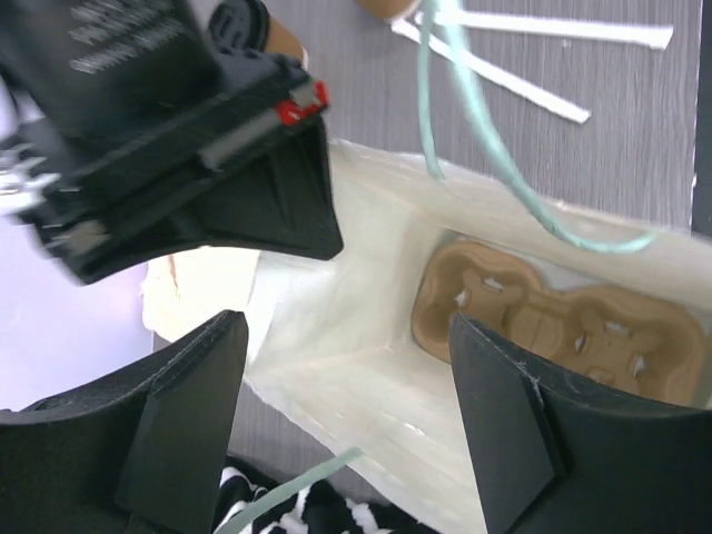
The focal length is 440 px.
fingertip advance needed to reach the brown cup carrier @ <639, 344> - 0.08 meters.
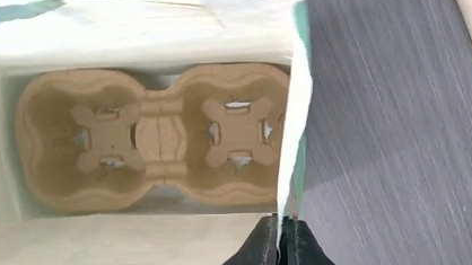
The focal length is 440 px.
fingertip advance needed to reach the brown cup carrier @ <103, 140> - 0.16 meters.
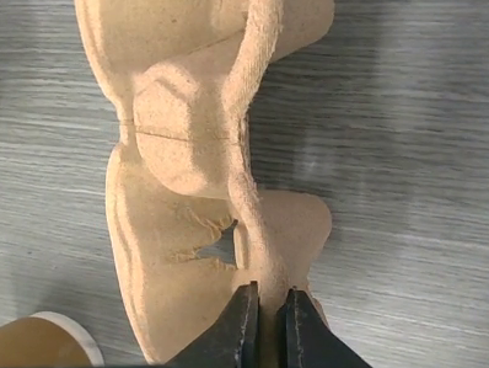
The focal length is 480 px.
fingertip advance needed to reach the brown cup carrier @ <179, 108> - 0.03 meters.
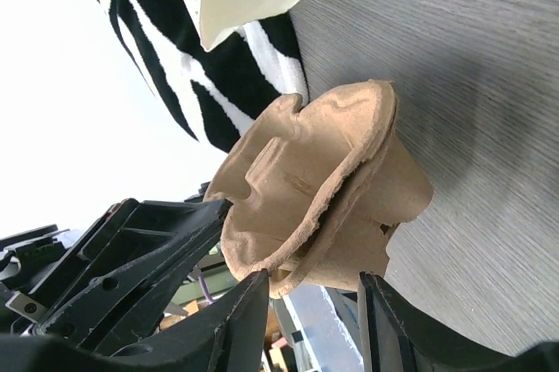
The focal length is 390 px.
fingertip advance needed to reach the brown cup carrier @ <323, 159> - 0.07 meters.
